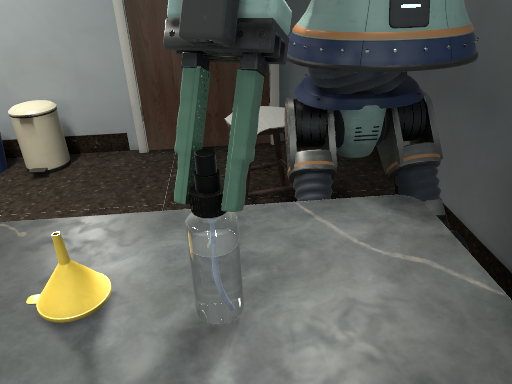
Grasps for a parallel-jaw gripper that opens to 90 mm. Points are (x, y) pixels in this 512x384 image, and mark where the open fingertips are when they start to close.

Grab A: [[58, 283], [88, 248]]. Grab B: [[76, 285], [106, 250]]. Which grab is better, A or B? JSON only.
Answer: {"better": "A", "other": "misses"}

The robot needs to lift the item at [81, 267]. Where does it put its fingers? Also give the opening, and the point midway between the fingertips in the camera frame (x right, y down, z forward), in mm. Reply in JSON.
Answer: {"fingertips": [[34, 273], [95, 258]], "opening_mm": 48, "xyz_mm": [-163, 64, 355]}

